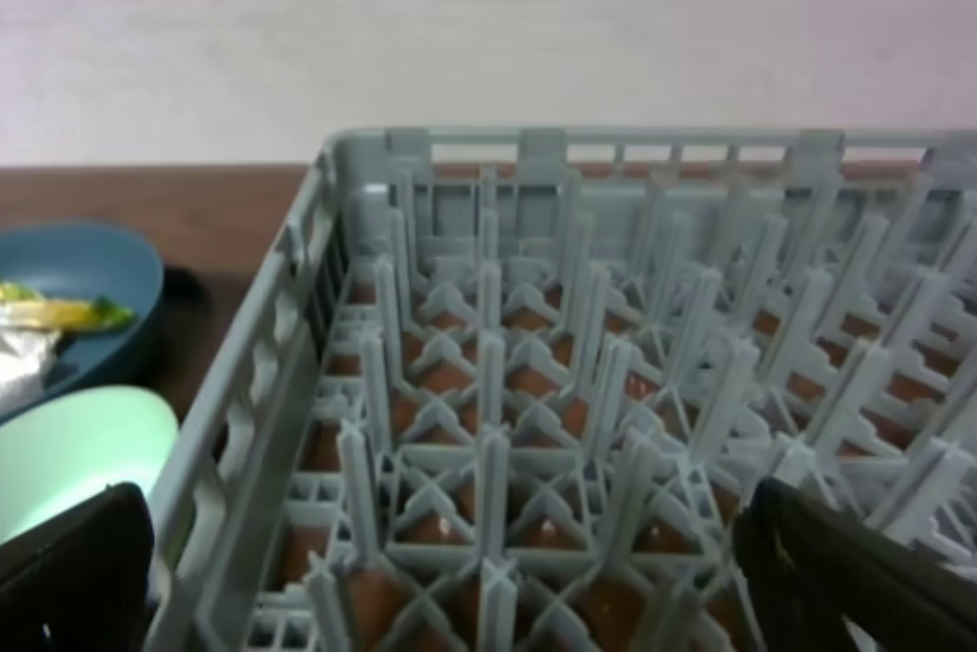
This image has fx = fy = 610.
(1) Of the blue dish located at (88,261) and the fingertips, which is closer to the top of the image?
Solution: The blue dish located at (88,261).
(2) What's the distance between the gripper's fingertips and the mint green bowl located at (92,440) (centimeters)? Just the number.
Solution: 26.0
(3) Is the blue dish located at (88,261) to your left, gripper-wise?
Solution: Yes.
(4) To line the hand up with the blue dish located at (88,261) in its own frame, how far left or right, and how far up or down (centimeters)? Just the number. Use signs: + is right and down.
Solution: -24.5, 7.0
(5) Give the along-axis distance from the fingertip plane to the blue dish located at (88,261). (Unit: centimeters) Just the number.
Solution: 32.3
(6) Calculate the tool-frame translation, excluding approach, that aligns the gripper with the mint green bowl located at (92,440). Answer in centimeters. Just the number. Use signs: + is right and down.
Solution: -16.8, 10.6
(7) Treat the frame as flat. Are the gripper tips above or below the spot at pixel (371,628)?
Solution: Above.
